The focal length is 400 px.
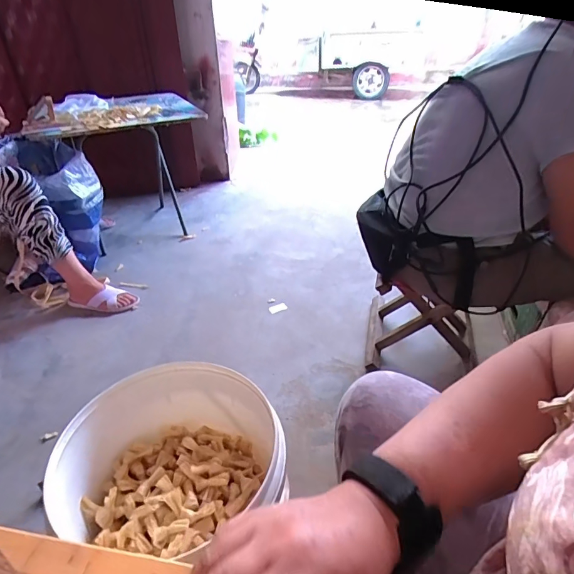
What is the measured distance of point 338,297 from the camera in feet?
4.313

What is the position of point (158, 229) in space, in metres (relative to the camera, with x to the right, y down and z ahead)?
(-0.540, -0.242, 1.700)

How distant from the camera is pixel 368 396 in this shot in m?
0.459

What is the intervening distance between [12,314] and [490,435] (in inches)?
53.78

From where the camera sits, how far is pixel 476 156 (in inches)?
27.57

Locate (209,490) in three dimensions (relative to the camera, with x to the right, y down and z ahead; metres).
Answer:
(-0.110, 0.289, 0.572)

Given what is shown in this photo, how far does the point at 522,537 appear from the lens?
0.217m

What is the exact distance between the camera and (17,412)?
3.126 ft

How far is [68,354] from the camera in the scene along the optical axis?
1.105m

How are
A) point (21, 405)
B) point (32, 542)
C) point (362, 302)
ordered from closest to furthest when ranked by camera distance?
point (32, 542) < point (21, 405) < point (362, 302)

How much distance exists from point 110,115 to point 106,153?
38.0 centimetres

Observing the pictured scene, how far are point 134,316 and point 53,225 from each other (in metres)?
0.342

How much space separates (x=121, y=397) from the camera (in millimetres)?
624

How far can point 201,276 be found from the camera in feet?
4.672

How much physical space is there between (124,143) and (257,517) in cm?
165.3

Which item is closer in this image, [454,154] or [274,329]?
[454,154]

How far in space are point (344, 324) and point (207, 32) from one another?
1.395m

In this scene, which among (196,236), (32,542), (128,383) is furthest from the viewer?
(196,236)

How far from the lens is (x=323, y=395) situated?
3.263 feet

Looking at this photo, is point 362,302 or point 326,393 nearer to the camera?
point 326,393

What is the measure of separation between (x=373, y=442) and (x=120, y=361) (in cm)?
84.2

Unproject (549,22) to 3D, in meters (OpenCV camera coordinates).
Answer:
(0.459, -0.463, 0.706)

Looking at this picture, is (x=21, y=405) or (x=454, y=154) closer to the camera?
(x=454, y=154)
